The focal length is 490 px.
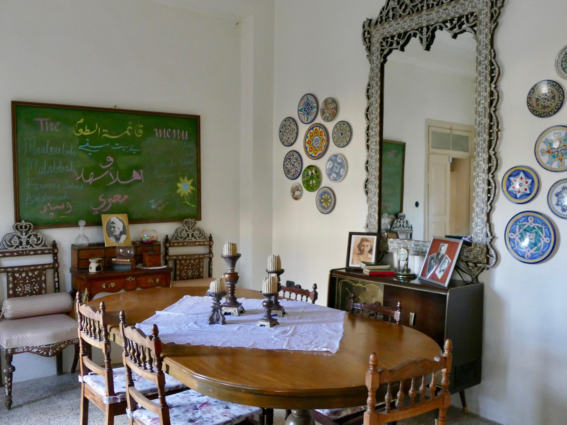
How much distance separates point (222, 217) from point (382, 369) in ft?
12.0

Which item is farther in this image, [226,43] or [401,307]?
[226,43]

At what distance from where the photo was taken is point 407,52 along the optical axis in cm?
379

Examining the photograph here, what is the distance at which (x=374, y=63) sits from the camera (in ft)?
13.0

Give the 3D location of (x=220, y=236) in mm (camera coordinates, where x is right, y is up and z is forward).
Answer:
(-666, -258, 5125)

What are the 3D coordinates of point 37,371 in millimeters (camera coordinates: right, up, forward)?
(-2028, -1311, 4020)

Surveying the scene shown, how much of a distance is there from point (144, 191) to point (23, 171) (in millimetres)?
1037

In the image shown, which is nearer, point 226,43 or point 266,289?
point 266,289

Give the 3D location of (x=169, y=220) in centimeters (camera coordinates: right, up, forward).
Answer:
(-112, -8, 479)

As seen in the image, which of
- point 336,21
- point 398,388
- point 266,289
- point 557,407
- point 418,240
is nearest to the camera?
point 398,388

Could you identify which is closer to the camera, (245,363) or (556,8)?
(245,363)

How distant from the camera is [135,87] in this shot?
4598 mm

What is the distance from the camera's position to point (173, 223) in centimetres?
484

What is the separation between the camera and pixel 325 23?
14.8 ft

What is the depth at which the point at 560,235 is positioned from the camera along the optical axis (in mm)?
2900

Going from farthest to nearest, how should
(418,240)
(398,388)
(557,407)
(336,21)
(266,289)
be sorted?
(336,21) → (418,240) → (557,407) → (266,289) → (398,388)

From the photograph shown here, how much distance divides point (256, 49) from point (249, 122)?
0.74 meters

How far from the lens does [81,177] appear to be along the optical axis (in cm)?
432

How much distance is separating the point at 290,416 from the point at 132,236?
9.45ft

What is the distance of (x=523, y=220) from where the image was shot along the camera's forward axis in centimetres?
306

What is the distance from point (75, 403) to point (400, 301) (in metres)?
2.43

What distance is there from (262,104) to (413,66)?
5.81 ft

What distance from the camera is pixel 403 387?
6.16 ft
